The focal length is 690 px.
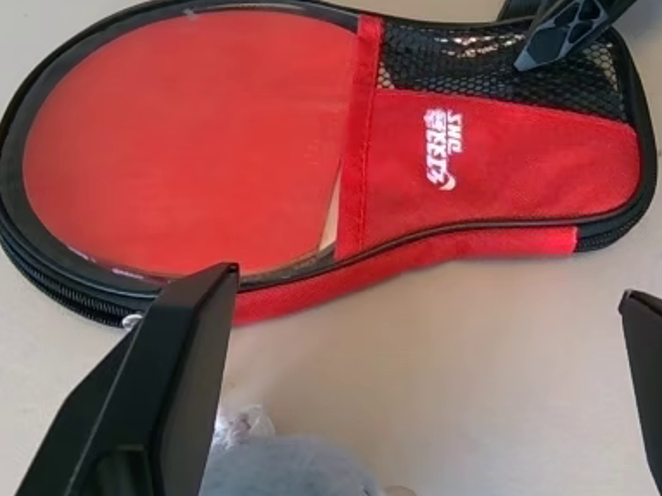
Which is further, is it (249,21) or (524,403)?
(249,21)

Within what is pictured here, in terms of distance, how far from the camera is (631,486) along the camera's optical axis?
0.724ft

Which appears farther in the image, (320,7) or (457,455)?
(320,7)

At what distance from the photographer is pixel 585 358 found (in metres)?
0.246

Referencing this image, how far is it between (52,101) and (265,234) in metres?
0.127

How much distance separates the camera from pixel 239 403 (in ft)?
0.837

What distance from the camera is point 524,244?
0.841 ft

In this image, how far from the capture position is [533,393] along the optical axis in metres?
0.242

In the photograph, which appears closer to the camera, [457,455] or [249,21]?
[457,455]

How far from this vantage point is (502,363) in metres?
0.249

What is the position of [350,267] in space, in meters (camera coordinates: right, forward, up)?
(0.007, 0.257, -0.007)

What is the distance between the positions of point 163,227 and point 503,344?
14.3 centimetres

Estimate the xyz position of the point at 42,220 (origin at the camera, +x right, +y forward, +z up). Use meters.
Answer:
(-0.116, 0.284, 0.011)

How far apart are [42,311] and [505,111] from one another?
0.203 m

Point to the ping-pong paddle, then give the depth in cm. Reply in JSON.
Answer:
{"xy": [192, 137], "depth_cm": 30.4}

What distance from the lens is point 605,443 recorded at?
0.229m

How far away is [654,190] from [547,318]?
6.9cm

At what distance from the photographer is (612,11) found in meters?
0.274
